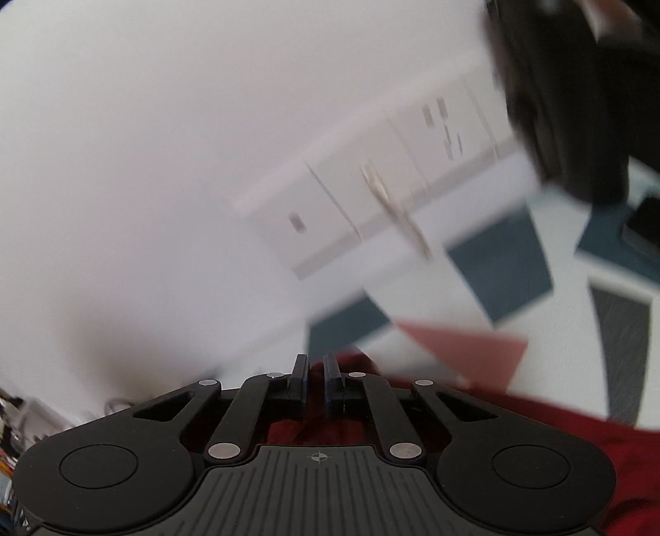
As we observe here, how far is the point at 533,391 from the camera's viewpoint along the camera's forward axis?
0.503 ft

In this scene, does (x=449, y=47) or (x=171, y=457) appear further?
(x=449, y=47)

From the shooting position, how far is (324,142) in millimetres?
256

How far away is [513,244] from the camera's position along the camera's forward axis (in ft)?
0.78

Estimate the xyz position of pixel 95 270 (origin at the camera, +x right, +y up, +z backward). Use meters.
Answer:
(-0.298, 0.024, -0.343)

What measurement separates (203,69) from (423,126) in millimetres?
207

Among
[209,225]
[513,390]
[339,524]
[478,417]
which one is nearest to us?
[339,524]

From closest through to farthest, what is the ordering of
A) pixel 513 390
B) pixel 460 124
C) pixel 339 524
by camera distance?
1. pixel 339 524
2. pixel 513 390
3. pixel 460 124

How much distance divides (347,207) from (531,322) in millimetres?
194

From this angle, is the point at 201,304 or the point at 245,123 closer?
the point at 245,123

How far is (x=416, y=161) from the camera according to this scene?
262 mm

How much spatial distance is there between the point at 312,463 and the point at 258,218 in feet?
0.91

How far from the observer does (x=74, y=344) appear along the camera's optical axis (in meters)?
0.44

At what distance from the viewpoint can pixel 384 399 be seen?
0.254ft

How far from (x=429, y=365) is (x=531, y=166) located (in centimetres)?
23.9

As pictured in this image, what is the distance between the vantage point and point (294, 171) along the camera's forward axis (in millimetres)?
273

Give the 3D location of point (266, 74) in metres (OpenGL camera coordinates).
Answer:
(-0.043, 0.185, -0.221)

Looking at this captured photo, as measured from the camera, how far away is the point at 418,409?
78 millimetres

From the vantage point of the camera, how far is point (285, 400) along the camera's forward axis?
8.7 cm

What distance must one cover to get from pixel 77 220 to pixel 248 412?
38.2 cm

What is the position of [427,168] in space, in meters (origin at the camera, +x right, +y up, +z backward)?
(0.106, 0.113, -0.265)

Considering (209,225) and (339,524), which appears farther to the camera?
(209,225)

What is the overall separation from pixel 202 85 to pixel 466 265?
293 millimetres
